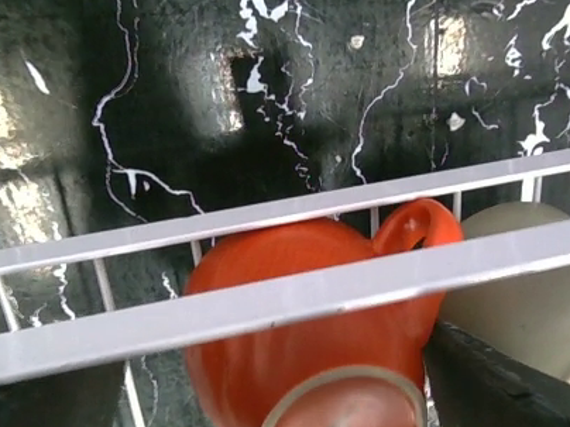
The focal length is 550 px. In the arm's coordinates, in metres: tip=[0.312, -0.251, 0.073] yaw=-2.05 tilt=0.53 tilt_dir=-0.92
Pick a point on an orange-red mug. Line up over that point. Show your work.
Orange-red mug: pixel (316, 400)
Spot straight below the gripper: (275, 330)
Gap right in the image ≈ -0.001 m
Gap up in the image ≈ 0.007 m, ignoring height (the point only appears below the landing spot because of the viewpoint)
Image right, in the arm's axes = (cos(yaw), sin(yaw)) = (cos(-2.05), sin(-2.05)) = (-0.461, -0.887)
Image up, in the arm's axes = (-sin(yaw), cos(yaw)) = (0.887, -0.461)
Move = gap right * image right + gap up * image up = -0.001 * (-0.461, -0.887) + 0.007 * (0.887, -0.461) = (0.007, -0.002) m
Target = tip + move = (0.312, -0.251) + (0.007, -0.002) = (0.319, -0.253) m
Length of the move = sqrt(0.007^2 + (-0.002)^2) = 0.007 m
Lined up before the move (within 0.02 m)? 0.007 < 0.02, so yes
